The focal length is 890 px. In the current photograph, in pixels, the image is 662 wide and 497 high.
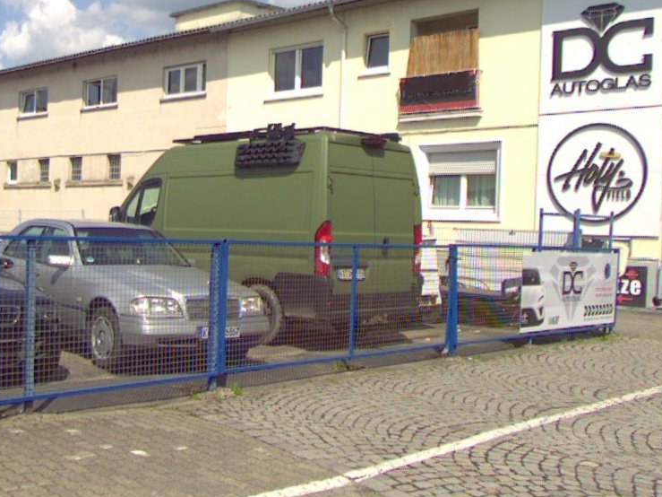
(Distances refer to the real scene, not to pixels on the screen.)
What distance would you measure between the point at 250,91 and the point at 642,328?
13860mm

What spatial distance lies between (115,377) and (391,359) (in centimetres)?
355

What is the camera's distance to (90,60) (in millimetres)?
30611

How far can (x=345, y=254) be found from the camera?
10608mm

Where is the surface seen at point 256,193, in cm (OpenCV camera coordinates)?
(-93, -65, 1102)

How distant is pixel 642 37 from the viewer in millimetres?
19831

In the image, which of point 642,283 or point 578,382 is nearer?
point 578,382

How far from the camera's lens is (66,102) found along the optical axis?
31.4 metres

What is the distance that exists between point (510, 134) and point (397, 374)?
13.3m

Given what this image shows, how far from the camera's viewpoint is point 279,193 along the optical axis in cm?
1076

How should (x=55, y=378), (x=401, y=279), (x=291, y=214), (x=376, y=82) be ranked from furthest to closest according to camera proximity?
(x=376, y=82) → (x=401, y=279) → (x=291, y=214) → (x=55, y=378)

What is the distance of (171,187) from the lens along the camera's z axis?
12024mm

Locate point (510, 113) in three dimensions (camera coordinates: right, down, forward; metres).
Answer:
(3.87, -2.94, 21.51)

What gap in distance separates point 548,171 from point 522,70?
227cm

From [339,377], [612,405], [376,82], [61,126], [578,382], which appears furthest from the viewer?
[61,126]

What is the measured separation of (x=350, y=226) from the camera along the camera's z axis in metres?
10.7

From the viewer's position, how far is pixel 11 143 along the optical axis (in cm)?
3359

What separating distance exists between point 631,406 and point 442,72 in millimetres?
14706

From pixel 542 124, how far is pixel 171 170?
11319mm

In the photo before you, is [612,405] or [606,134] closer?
[612,405]

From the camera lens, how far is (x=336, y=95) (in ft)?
79.8

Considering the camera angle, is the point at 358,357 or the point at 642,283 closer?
the point at 358,357

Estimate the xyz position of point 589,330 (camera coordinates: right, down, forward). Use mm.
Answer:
(3772, 1193, 14741)
